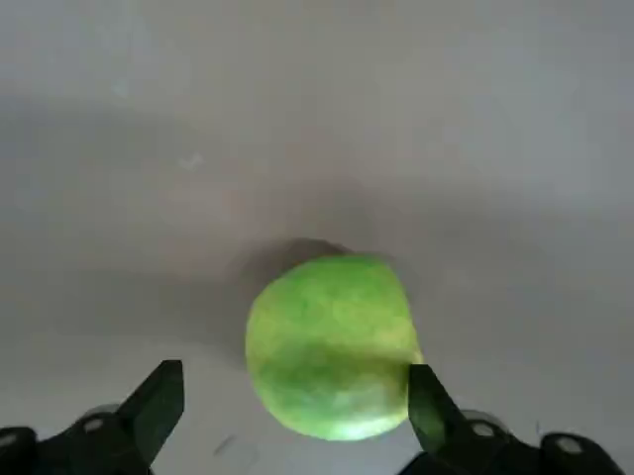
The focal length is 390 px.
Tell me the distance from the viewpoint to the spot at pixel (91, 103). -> Approx. 0.17 m
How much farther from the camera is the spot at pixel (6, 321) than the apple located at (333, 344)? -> Approx. 0.06 m
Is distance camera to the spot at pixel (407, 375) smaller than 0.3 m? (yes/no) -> Yes
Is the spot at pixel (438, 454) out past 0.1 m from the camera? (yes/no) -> No
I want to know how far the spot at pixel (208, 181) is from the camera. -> Approx. 0.18 m
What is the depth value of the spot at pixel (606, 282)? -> Approx. 0.22 m
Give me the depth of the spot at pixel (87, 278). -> Approx. 0.19 m
